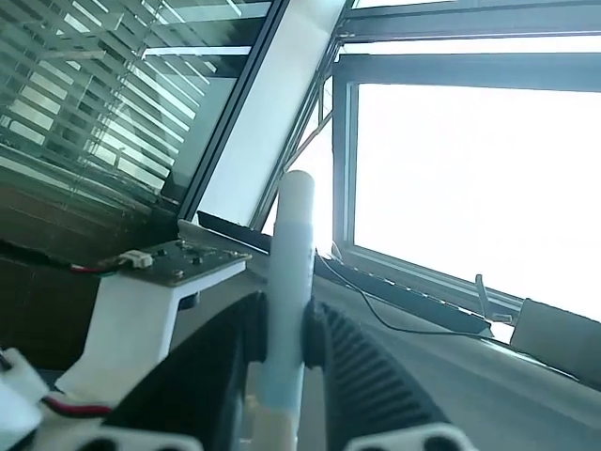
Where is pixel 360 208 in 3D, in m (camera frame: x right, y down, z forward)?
(0.105, -0.039, 0.918)

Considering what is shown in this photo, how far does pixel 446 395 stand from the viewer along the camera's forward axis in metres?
0.427

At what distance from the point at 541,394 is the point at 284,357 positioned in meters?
0.359

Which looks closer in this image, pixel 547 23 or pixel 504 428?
pixel 504 428

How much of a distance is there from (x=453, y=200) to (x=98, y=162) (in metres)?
0.610

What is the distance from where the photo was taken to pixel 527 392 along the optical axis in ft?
1.275

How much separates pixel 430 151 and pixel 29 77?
2.146 ft

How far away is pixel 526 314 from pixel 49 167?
25.48 inches

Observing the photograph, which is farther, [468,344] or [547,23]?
[547,23]

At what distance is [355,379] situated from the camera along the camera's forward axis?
0.304 feet

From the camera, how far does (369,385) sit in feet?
0.299

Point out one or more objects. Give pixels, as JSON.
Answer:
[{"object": "marker", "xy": [292, 244]}]

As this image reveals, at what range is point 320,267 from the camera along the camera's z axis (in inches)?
20.78

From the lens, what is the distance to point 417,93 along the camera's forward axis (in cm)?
79.1

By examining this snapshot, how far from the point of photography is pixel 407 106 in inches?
31.95

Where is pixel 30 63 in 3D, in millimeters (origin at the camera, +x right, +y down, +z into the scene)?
(-384, -221, 576)

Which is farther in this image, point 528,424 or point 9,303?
point 9,303

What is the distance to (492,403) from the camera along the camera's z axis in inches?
15.79
